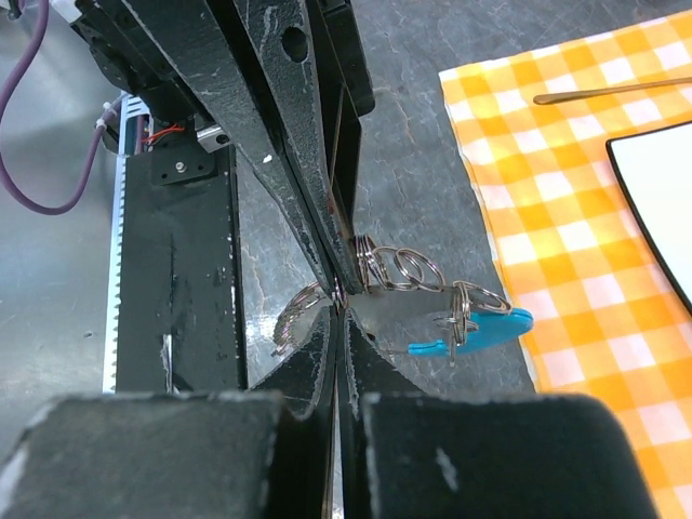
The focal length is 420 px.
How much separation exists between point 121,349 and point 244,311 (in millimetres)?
118

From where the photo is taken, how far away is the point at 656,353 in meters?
0.31

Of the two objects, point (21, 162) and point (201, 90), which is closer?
point (201, 90)

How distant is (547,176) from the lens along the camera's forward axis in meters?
0.37

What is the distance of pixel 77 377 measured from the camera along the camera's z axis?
0.38 metres

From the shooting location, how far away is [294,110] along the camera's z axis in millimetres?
126

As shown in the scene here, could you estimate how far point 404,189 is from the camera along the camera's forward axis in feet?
1.30

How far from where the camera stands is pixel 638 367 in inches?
12.13

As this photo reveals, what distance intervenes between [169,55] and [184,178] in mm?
335

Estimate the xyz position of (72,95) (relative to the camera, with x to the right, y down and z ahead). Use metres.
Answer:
(-0.334, -0.203, 0.515)

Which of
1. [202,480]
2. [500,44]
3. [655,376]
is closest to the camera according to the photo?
[202,480]

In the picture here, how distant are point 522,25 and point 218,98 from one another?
44.2 cm

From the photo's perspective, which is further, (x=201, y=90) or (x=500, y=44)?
(x=500, y=44)

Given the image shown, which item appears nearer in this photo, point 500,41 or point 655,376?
point 655,376

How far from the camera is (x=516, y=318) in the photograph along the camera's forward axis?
8.50 inches

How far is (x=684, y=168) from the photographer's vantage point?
344mm

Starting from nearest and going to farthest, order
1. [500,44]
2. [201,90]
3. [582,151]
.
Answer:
[201,90] < [582,151] < [500,44]

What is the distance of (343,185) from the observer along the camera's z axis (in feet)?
0.55

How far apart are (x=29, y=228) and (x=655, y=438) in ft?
1.97

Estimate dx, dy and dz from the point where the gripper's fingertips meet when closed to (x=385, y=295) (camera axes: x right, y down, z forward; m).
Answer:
(0.019, -0.006, 0.026)

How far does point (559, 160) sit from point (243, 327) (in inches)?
12.57

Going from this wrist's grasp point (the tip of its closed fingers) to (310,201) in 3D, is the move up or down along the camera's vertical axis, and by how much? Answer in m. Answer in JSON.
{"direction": "up", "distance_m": 0.040}

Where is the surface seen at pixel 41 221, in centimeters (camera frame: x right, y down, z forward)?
(-32.7, -4.2, 45.2)

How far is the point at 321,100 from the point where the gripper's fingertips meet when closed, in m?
0.08

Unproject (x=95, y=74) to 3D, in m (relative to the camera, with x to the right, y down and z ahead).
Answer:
(-0.311, -0.233, 0.524)

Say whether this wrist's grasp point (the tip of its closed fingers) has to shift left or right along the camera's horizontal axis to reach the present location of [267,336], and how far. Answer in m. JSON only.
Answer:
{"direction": "left", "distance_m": 0.065}

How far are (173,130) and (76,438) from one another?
47.2cm
